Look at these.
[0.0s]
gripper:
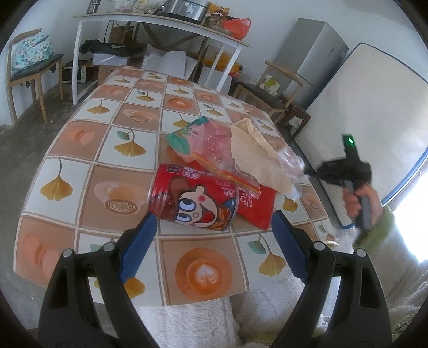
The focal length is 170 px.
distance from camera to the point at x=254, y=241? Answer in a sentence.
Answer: It's about 21.5 centimeters away.
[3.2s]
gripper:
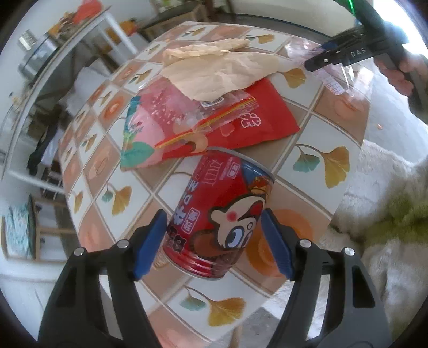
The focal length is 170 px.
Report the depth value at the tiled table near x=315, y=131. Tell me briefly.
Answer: Maybe 16.1 centimeters.
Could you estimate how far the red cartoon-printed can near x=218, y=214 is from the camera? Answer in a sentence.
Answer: I'd estimate 9.3 centimeters.
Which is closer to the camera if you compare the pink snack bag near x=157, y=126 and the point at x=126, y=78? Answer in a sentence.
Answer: The closer one is the pink snack bag near x=157, y=126.
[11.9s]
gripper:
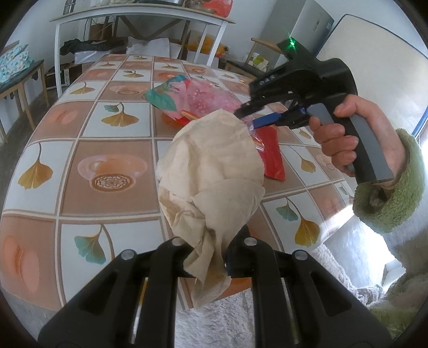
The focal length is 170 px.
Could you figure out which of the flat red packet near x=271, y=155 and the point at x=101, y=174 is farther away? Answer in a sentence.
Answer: The flat red packet near x=271, y=155 is deeper.
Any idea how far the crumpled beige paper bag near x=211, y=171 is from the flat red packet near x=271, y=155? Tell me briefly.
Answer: Estimated: 16.5 centimeters.
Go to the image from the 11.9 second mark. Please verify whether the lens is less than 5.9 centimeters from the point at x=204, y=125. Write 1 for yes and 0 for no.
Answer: 0
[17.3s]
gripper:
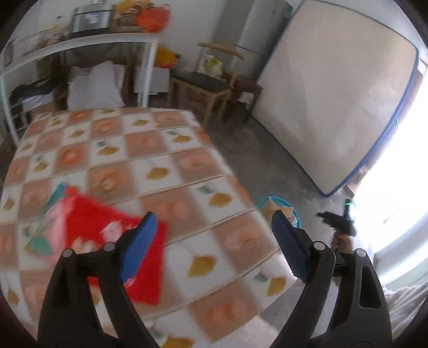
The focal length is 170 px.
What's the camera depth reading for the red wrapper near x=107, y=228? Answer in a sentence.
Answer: The camera is 20.2 centimeters from the red wrapper near x=107, y=228.
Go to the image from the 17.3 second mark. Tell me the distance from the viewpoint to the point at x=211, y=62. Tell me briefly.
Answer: Maybe 168.4 centimeters.
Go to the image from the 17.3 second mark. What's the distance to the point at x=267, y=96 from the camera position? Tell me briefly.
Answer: Roughly 165.8 centimeters from the viewpoint.
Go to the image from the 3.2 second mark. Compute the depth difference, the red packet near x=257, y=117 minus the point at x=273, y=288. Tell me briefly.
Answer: 5.9 centimeters farther.
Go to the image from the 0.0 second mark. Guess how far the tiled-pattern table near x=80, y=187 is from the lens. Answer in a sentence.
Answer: The camera is 15.8 centimeters from the tiled-pattern table near x=80, y=187.
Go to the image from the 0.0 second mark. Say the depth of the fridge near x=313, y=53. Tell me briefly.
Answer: Somewhere near 132.4 centimeters.
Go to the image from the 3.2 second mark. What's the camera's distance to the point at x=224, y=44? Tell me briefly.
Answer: Somewhere near 24.5 centimeters.
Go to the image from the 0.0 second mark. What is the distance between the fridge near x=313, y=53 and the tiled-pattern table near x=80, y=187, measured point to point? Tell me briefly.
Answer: About 227.3 centimeters apart.
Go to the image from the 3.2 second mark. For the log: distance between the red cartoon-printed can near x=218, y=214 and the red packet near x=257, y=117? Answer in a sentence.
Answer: The distance is about 13.3 centimeters.
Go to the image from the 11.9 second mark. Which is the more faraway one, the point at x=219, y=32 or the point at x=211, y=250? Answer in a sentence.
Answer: It's the point at x=219, y=32.
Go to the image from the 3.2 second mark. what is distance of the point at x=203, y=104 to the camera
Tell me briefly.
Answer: About 17.9 centimeters.
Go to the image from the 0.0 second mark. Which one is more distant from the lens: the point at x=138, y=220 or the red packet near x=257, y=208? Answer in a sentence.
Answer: The more distant is the red packet near x=257, y=208.
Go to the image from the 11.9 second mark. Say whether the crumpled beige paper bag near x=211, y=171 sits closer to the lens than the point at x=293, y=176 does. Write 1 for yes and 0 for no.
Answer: 1
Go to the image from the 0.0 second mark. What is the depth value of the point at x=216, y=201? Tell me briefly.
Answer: Depth: 16.2 centimeters.
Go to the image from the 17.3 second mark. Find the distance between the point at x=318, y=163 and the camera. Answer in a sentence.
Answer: It's roughly 128.4 centimeters from the lens.
